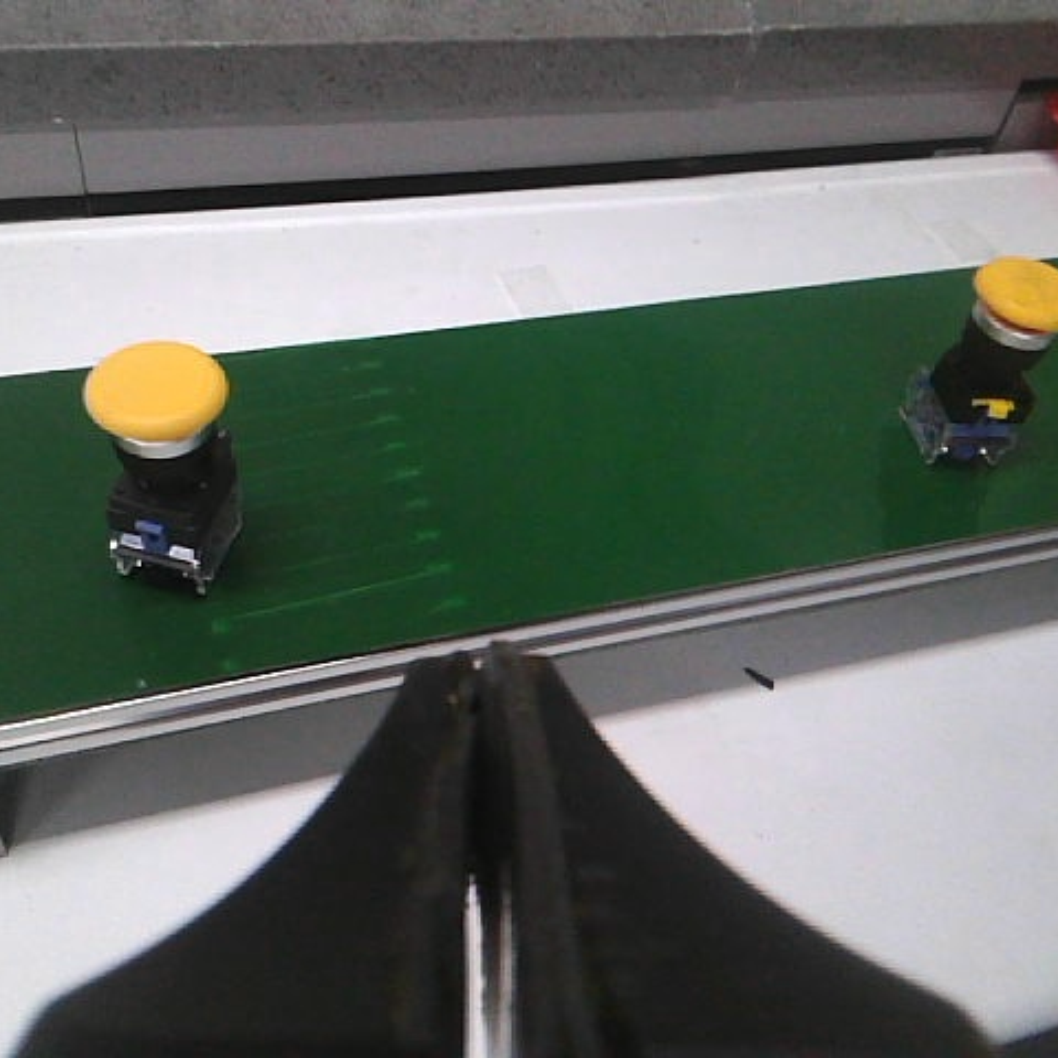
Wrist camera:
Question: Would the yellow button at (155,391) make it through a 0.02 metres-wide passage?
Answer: no

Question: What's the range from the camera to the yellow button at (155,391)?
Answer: approximately 30.3 centimetres

